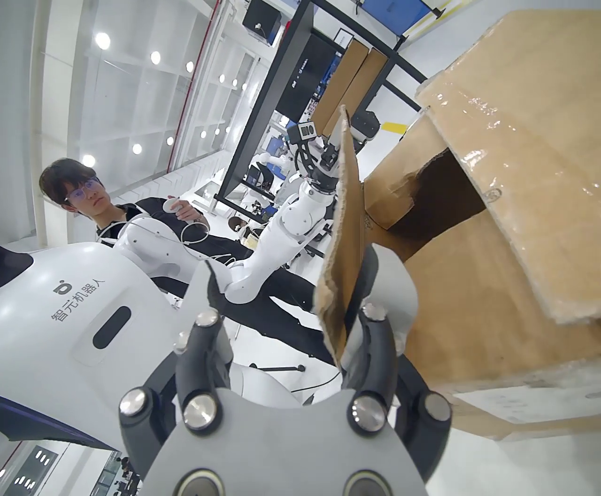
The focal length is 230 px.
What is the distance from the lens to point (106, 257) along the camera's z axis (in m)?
0.362

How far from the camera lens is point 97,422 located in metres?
0.286

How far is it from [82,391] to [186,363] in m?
0.352

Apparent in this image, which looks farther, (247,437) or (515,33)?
(515,33)

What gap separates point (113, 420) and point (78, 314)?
0.153 meters

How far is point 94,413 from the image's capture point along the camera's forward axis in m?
0.281

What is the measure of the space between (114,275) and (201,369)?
0.383 meters

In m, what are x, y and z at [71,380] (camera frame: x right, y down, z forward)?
(-0.281, 0.167, 0.263)

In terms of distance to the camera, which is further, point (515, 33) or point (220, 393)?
point (515, 33)

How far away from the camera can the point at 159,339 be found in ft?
1.180

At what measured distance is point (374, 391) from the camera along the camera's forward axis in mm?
61

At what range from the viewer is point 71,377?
26.3 cm

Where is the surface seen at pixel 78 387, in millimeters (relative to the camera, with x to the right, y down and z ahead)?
(-277, 178, 267)

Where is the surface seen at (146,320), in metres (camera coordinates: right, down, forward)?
(-0.238, 0.119, 0.354)

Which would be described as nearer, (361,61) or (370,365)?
(370,365)

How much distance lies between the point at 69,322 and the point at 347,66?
92.4 centimetres

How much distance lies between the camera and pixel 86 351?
0.278 meters

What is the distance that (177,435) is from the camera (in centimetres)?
5.6

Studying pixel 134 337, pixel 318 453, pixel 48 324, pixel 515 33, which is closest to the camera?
pixel 318 453

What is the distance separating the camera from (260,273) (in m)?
0.599

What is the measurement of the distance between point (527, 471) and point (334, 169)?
1.463 ft

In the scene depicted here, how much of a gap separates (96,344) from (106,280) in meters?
0.092

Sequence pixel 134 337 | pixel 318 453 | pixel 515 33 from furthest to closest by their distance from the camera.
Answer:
pixel 134 337 → pixel 515 33 → pixel 318 453
